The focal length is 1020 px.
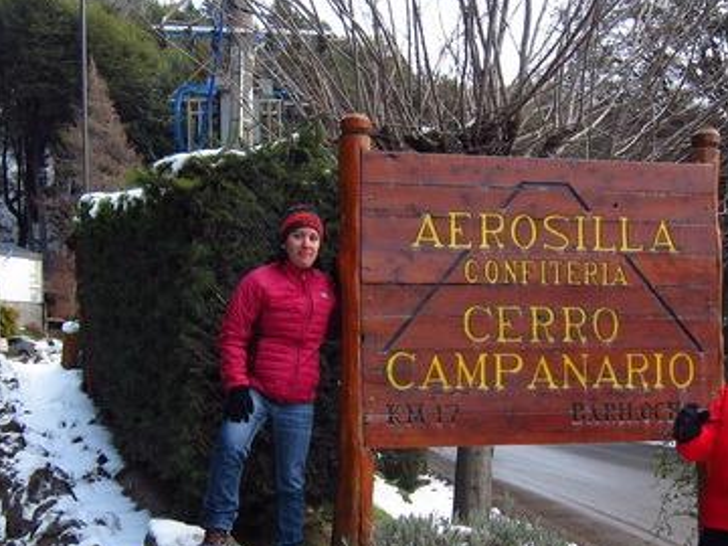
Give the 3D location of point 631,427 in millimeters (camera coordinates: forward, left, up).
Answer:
(4333, -1140, -659)

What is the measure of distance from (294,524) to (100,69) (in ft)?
204

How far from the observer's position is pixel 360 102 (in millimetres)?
5305

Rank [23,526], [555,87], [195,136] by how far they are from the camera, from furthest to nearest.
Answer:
[195,136] → [23,526] → [555,87]

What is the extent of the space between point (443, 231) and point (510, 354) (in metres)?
0.59

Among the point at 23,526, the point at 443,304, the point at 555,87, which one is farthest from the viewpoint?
the point at 23,526

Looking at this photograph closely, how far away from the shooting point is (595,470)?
14660 mm

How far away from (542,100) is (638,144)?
2.38ft

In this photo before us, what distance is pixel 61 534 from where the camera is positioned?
5768mm

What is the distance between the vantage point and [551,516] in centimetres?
1031

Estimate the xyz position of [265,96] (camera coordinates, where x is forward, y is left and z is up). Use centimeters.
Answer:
(640, 61, 109)

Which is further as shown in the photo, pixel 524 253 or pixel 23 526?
pixel 23 526

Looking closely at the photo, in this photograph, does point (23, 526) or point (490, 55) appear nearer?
point (490, 55)

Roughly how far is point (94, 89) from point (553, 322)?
158 ft

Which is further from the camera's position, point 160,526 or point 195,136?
point 195,136

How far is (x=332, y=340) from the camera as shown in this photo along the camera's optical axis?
4.92 meters

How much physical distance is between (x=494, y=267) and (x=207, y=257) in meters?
1.46

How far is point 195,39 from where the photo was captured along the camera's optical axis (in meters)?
7.67

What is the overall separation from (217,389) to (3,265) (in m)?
54.2

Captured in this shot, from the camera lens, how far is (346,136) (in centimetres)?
416

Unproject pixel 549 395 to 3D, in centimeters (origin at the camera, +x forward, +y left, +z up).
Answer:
(428, -78, -51)

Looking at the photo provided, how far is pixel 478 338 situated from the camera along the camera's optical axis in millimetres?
4212

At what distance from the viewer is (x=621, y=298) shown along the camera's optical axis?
14.4 feet
